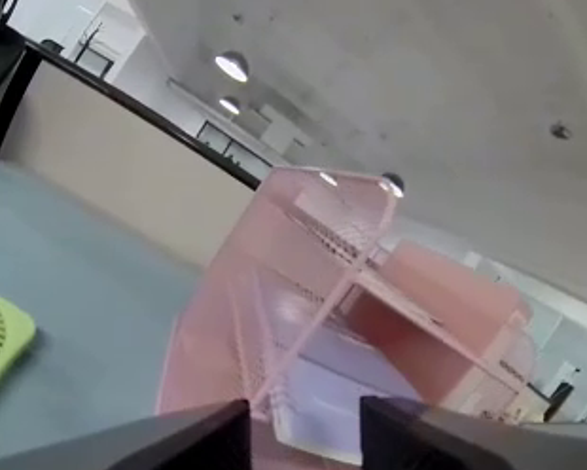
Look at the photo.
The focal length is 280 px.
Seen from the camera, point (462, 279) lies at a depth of 33.4 cm.
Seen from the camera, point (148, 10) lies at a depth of 310.5 cm.
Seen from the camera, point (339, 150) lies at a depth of 664.9 cm.
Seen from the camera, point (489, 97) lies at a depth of 289.1 cm.
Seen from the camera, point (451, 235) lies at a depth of 420.0 cm.
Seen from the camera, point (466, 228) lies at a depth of 402.1 cm.
